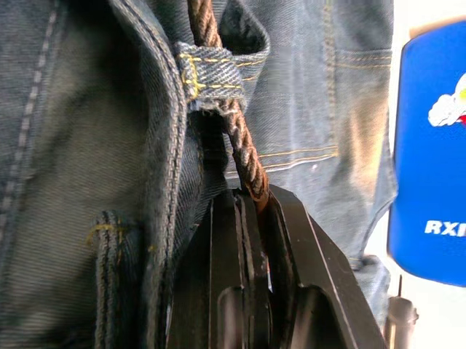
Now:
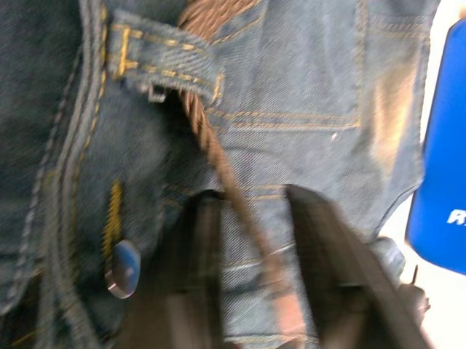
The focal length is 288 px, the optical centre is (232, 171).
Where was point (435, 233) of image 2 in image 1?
[415, 245]
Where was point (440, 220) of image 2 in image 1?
[417, 231]
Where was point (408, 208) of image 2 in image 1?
[387, 222]
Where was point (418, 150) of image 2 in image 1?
[389, 165]
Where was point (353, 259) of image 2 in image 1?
on the gripper
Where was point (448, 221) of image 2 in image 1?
[425, 231]
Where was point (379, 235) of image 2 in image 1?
[364, 254]
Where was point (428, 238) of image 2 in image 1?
[408, 250]
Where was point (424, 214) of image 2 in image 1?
[401, 226]
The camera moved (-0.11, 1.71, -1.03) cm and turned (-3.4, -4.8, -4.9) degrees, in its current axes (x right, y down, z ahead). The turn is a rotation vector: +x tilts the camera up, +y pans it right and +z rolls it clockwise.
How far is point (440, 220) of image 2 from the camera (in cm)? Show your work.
Same point in image 1: (417, 231)
Lens distortion: small
With the camera's turn undone = (417, 231) rotated by (3.4, 4.8, 4.9) degrees = (445, 234)
Parallax in y = 234 - 220 = 14 px
Pixels from centre = 234 - 171 = 63 px
Depth = (focal length × move down - pixels from centre × move ahead) / parallax = (288 × 1.71 - 63 × (-1.03)) / 14 = (492.48 - (-64.89)) / 14 = 557.37 / 14 = 39.8 cm
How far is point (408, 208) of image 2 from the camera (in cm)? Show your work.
Same point in image 1: (387, 222)
Lens distortion: small
With the camera's turn undone = (387, 222) rotated by (3.4, 4.8, 4.9) degrees = (413, 221)
Parallax in y = 221 - 208 = 13 px
Pixels from centre = 221 - 171 = 50 px
Depth = (focal length × move down - pixels from centre × move ahead) / parallax = (288 × 1.71 - 50 × (-1.03)) / 13 = (492.48 - (-51.5)) / 13 = 543.98 / 13 = 41.8 cm
